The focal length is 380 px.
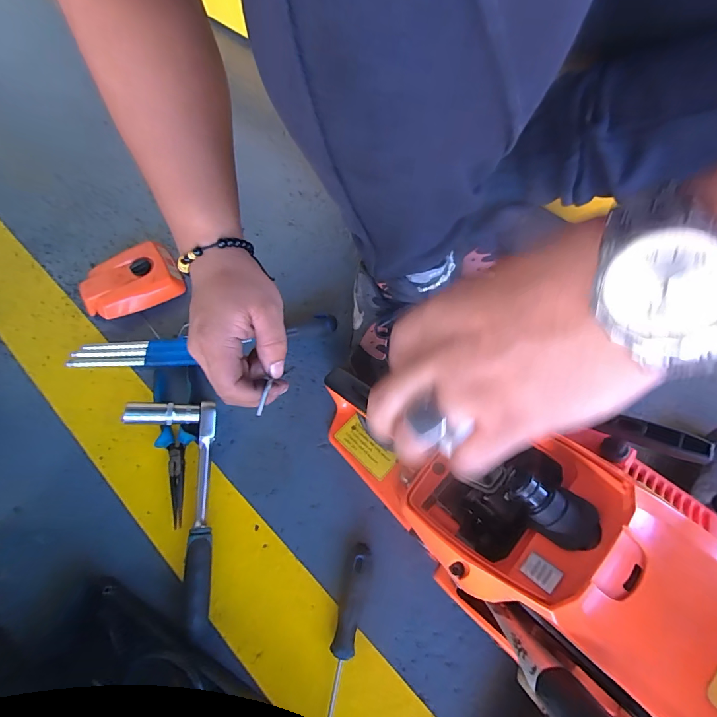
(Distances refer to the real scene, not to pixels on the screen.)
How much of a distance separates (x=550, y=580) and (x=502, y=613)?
5.4 centimetres

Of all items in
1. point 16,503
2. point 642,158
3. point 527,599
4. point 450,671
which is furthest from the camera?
point 16,503

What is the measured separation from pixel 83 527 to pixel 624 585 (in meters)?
0.529

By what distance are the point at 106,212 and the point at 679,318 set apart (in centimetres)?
74.8

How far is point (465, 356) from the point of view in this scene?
0.552ft

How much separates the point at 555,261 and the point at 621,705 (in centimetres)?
26.5

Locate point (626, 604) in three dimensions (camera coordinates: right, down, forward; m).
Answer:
(0.144, 0.132, 0.203)

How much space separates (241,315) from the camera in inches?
11.33

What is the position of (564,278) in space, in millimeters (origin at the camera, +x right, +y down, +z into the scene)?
(79, -31, 144)

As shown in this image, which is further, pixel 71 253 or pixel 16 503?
pixel 71 253

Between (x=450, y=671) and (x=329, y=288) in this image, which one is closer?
(x=450, y=671)

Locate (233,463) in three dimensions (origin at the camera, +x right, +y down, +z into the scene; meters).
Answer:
(-0.151, 0.127, 0.456)

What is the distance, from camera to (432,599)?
39.2 cm

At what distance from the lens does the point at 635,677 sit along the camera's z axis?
0.191 m

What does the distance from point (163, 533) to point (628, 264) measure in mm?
487

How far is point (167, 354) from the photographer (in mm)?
486

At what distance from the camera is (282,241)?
1.872 ft

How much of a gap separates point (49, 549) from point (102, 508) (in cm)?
6.1

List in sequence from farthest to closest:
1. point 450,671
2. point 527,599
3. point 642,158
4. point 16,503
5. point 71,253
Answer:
point 71,253, point 16,503, point 450,671, point 642,158, point 527,599

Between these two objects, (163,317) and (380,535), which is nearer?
(380,535)

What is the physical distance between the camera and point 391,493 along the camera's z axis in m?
0.403

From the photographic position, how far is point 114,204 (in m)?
0.618

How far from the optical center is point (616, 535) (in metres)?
0.216
